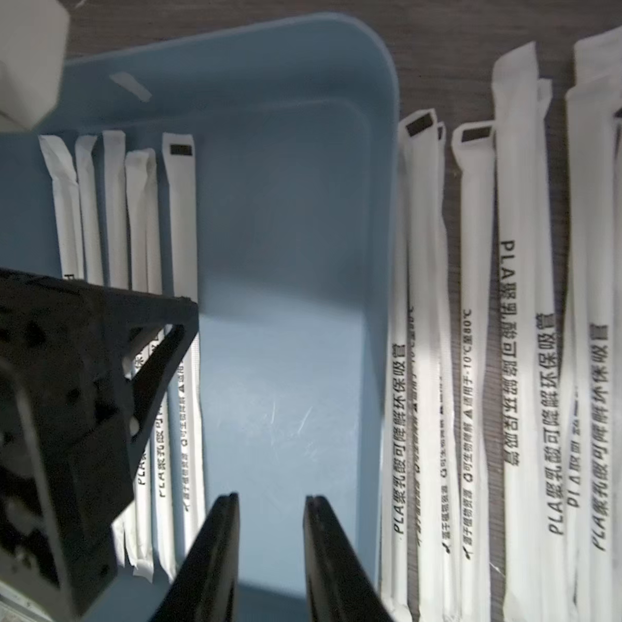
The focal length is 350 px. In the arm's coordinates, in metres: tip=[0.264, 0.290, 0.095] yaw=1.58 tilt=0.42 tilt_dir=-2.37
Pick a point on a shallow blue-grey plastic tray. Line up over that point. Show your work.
Shallow blue-grey plastic tray: at (283, 96)
Where the gripper would land: (332, 395)
Gap right in the image ≈ -0.022 m
Gap up in the image ≈ 0.125 m
Image right, in the arm's axes = (cos(yaw), sin(yaw)) = (cos(1.58), sin(1.58)) = (-0.009, 1.000)
Image up, in the arm's axes = (-sin(yaw), cos(yaw)) = (-1.000, -0.009)
Move = gap right × image right + gap up × image up = -0.022 × (-0.009, 1.000) + 0.125 × (-1.000, -0.009) = (-0.125, -0.023) m
Goal = tip + move = (0.264, 0.290) + (-0.125, -0.023) = (0.139, 0.267) m
Length of the move = √((-0.125)² + (-0.023)²) = 0.127 m
Lined up before the move (within 0.02 m)? 0.127 ≥ 0.02, so no
